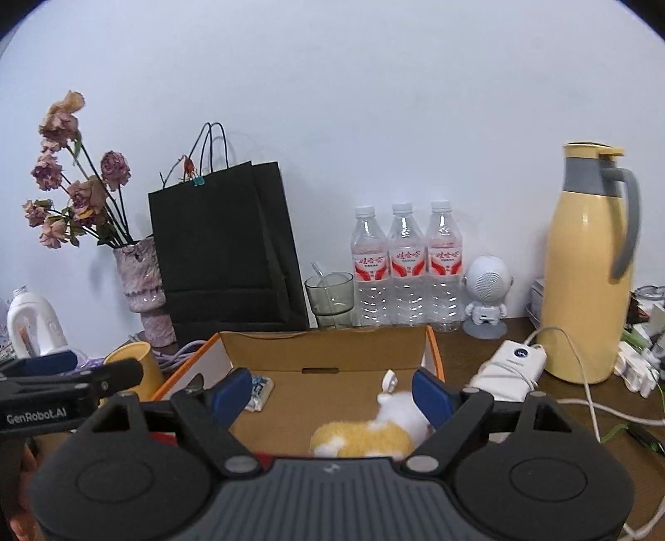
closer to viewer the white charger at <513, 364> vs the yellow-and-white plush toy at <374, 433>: The yellow-and-white plush toy.
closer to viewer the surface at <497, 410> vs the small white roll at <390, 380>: The surface at <497, 410>.
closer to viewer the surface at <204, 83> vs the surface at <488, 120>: The surface at <488, 120>.
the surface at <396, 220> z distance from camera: 49.2 centimeters.
